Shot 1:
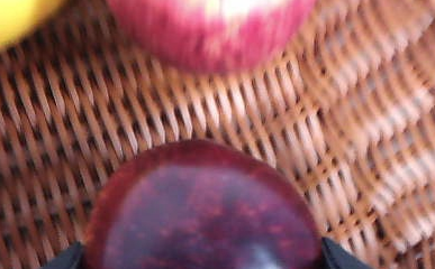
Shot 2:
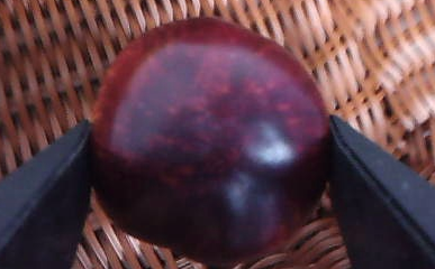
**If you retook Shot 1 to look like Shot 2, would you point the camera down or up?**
down

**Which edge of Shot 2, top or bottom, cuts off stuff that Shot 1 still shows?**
top

